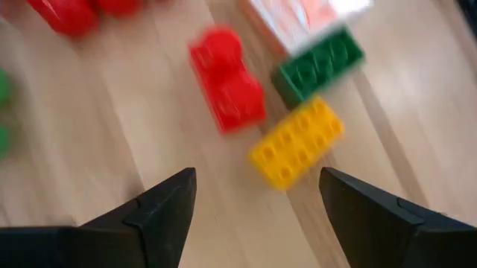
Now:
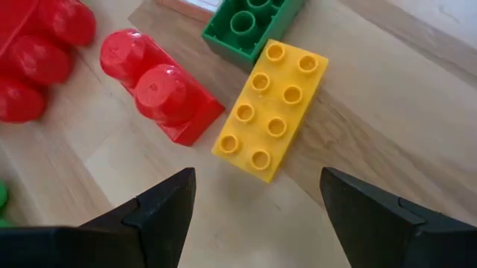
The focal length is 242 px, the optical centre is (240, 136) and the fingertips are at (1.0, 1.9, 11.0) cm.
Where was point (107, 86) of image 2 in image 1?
[164, 48]
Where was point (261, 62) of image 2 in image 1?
[309, 109]
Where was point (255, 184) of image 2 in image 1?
[260, 186]
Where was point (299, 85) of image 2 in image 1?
[326, 138]
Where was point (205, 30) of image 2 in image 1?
[281, 63]
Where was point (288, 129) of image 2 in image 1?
[308, 161]
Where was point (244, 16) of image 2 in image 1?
[308, 67]
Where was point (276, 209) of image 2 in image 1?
[267, 209]
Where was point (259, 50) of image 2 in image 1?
[310, 99]
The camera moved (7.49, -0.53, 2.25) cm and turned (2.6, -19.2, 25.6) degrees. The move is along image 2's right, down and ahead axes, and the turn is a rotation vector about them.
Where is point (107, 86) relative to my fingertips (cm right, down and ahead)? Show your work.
Match in image 1: (164, 48)
Lens distortion: small
Corrected for the turn = (164, 48) rotated by (-2.6, 19.2, -25.6) degrees = (220, 86)
Shift in x = 220 - 107 = 113 px
Pixels from centre = 220 - 240 = -20 px
Depth = (focal length × move right - pixels from centre × move ahead) / shift = (242 × 7.49 - (-20) × 2.25) / 113 = (1812.58 - (-45)) / 113 = 1857.58 / 113 = 16.4 cm
Right of the camera = (x - centre x) × depth / focal length = (107 - 240) × 16.4 / 242 = -9.0 cm
Down from the camera = (y - centre y) × depth / focal length = (86 - 136) × 16.4 / 242 = -3.4 cm
Offset = (right, down, depth) - fingertips = (-9.0, -3.4, 16.4) - (1.0, 1.9, 11.0) = (-10.0, -5.3, 5.4) cm
Between the fingers? no
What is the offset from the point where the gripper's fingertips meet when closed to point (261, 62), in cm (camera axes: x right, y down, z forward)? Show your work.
Match in image 1: (309, 109)
Lens distortion: small
Corrected for the turn = (309, 109) rotated by (-2.6, 19.2, -25.6) degrees = (386, 65)
Shift in x = 386 - 261 = 125 px
Pixels from centre = 386 - 240 = 146 px
Depth = (focal length × move right - pixels from centre × move ahead) / shift = (242 × 7.49 - 146 × 2.25) / 125 = (1812.58 - 328.5) / 125 = 1484.08 / 125 = 11.9 cm
Right of the camera = (x - centre x) × depth / focal length = (261 - 240) × 11.9 / 242 = 1.0 cm
Down from the camera = (y - centre y) × depth / focal length = (62 - 136) × 11.9 / 242 = -3.6 cm
Offset = (right, down, depth) - fingertips = (1.0, -3.6, 11.9) - (1.0, 1.9, 11.0) = (0.0, -5.5, 0.9) cm
Between the fingers? no
